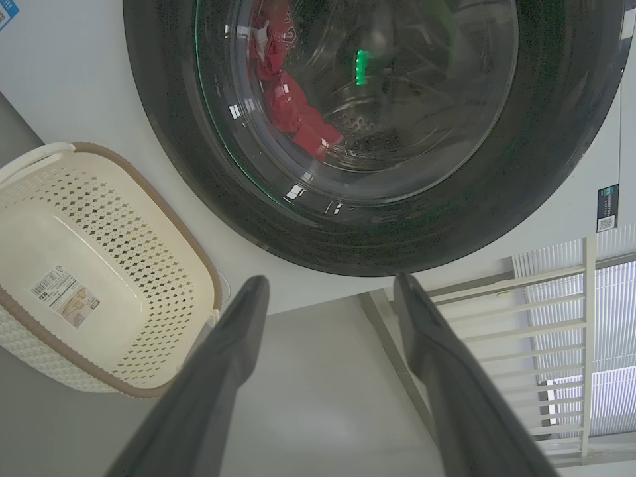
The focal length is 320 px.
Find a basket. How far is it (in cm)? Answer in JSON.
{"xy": [75, 272], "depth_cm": 47.0}
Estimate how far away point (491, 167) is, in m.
0.366
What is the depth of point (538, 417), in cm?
228.1
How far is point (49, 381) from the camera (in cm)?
40.6
